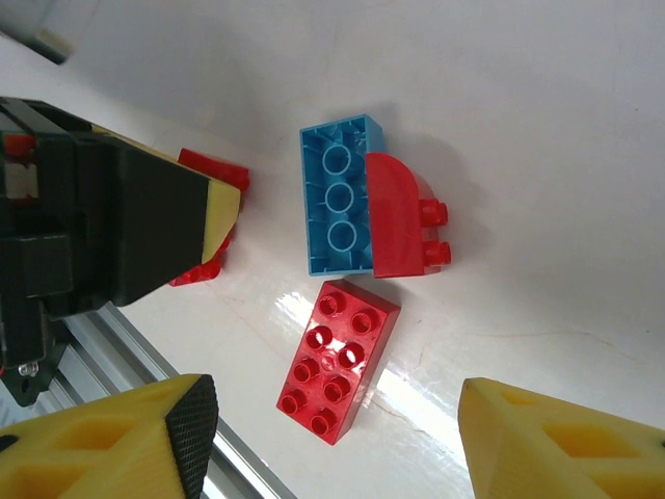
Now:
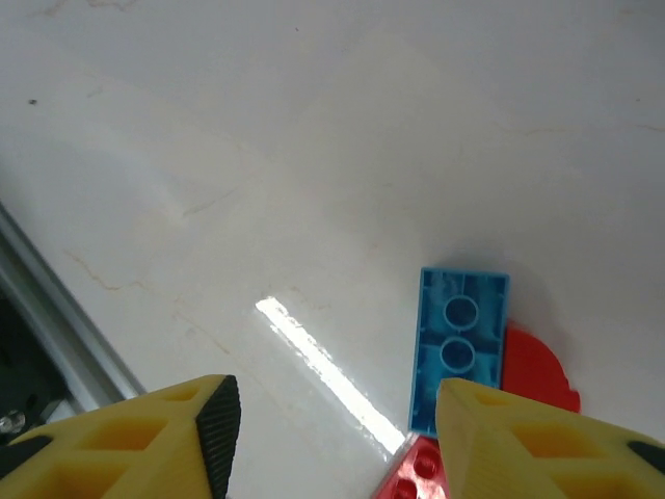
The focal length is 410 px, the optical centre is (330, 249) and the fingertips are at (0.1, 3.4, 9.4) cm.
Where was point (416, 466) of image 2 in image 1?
[320, 305]
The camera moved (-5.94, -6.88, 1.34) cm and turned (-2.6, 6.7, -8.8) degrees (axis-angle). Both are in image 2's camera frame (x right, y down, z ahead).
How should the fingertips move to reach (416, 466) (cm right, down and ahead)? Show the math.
In image 1: (320, 305)
Lens distortion: small
With the camera's turn undone = (320, 305) rotated by (2.6, -6.7, 8.8) degrees = (265, 281)
Disparity in y = 281 - 466 = -185 px
Pixels from centre = 281 - 249 = 32 px
Depth = (focal length · move down - pixels from centre · move ahead) / disparity = (410 · (-6.88) - 32 · 1.34) / (-185) = (-2820.8 - 42.88) / (-185) = -2863.68 / (-185) = 15.5 cm
Right of the camera = (x - centre x) · depth / focal length = (416 - 330) · 15.5 / 410 = 3.3 cm
Down from the camera = (y - centre y) · depth / focal length = (466 - 249) · 15.5 / 410 = 8.2 cm
From the fingertips = (right, down, depth) - fingertips = (3.3, 8.2, 15.5) - (0.1, 3.4, 9.4) = (3.2, 4.8, 6.1) cm
Between the fingers? no
